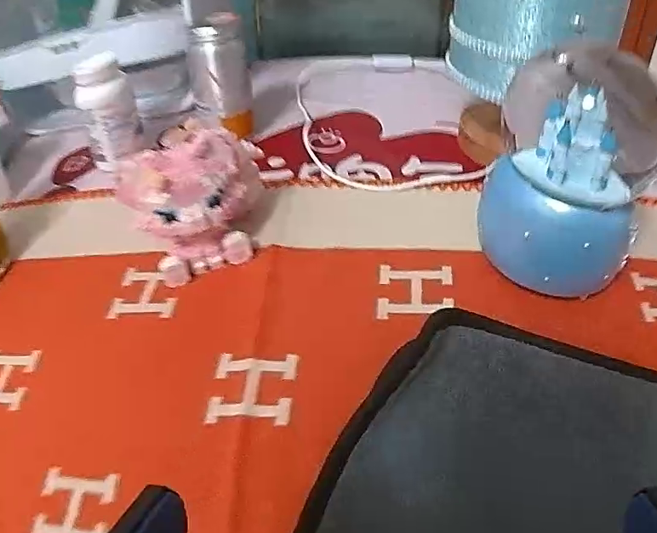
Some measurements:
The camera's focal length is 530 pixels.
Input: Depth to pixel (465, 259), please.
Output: ~33.4 cm.
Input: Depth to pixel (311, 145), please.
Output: ~44.3 cm.
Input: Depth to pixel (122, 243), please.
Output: ~36.8 cm.
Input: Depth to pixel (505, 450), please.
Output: ~22.8 cm.
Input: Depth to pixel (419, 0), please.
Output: ~57.7 cm.
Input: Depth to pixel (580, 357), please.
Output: ~26.2 cm.
